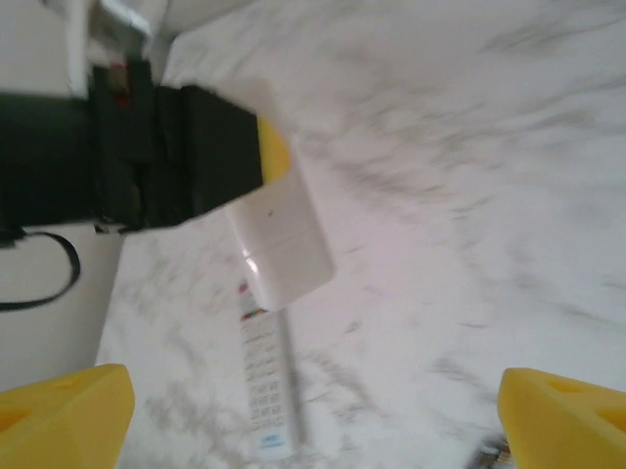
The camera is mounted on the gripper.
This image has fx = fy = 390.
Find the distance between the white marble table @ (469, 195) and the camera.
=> The white marble table @ (469, 195) sits about 31.4 cm away.
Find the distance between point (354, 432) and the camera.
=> Point (354, 432) sits about 32.9 cm away.
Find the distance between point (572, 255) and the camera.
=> Point (572, 255) sits about 26.2 cm away.
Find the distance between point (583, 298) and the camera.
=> Point (583, 298) sits about 25.4 cm away.
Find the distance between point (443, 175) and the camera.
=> Point (443, 175) sits about 33.1 cm away.
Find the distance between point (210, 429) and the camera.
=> Point (210, 429) sits about 43.3 cm away.
